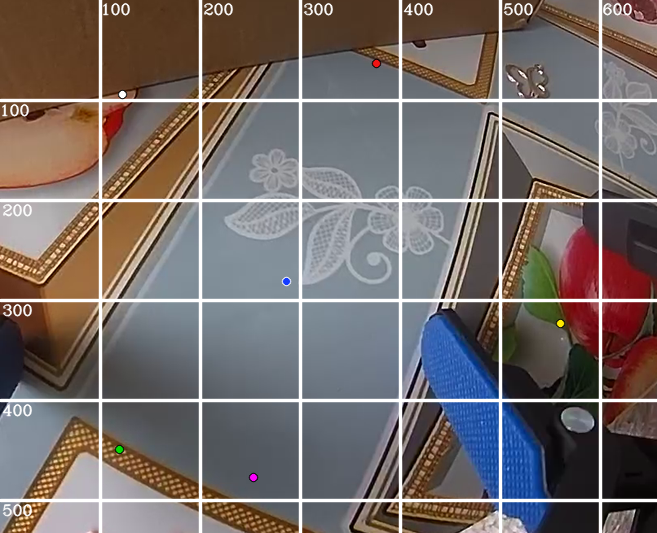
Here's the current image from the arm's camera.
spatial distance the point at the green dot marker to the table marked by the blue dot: 0.059 m
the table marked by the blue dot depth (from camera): 0.127 m
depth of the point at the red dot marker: 0.162 m
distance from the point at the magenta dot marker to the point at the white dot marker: 0.118 m
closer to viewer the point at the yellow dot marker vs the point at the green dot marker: The point at the green dot marker
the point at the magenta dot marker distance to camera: 0.108 m
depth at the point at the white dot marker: 0.139 m
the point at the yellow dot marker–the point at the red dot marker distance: 0.104 m
